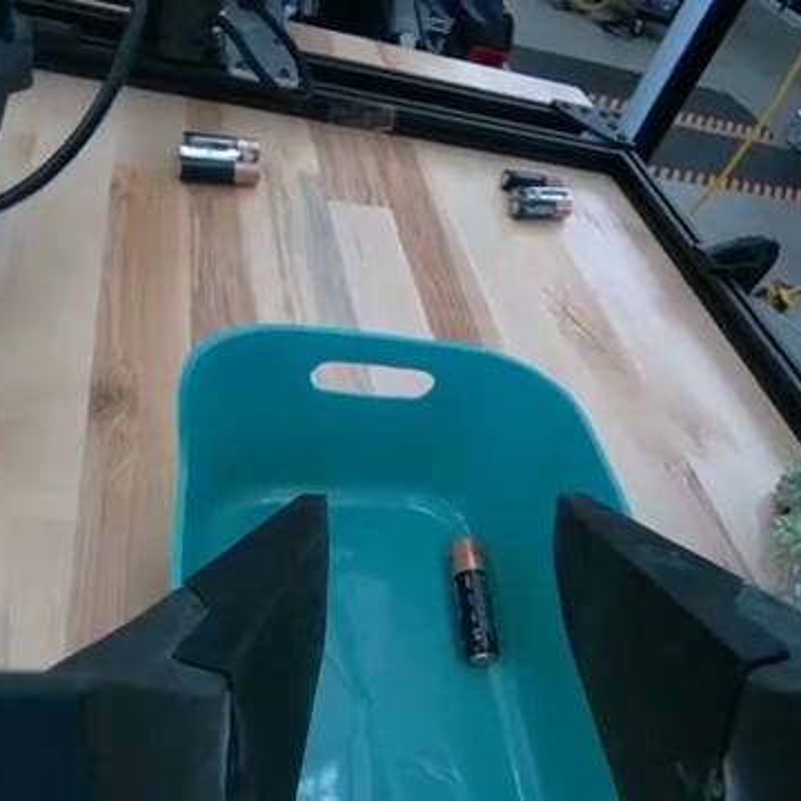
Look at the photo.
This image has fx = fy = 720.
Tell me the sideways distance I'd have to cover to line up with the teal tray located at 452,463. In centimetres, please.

From here, 2.4cm to the right.

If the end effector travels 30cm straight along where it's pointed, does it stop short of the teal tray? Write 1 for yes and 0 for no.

0

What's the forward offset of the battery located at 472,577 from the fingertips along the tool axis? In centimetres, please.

I'd say 14.5cm.

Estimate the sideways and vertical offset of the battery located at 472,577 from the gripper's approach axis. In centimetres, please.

The gripper should go 3.0cm to the right and 10.7cm down.

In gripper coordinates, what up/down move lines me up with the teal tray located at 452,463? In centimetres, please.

The gripper should go 7.3cm down.

